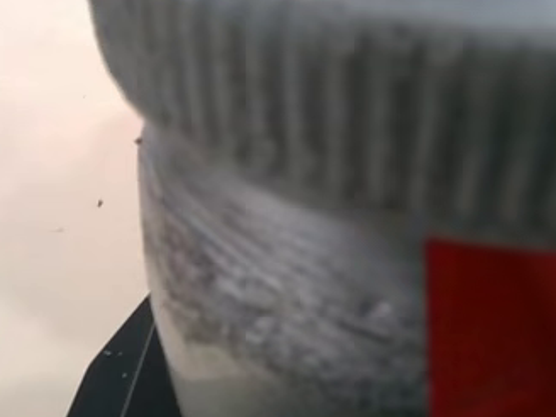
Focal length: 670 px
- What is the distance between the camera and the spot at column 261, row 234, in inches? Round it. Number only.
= 2
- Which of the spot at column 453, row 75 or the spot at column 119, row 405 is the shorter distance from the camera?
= spot at column 453, row 75
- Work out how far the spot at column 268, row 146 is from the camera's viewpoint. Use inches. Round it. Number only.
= 2
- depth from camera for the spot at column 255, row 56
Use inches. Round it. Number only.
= 2
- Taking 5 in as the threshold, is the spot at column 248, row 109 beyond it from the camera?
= no
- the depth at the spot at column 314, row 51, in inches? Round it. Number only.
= 2
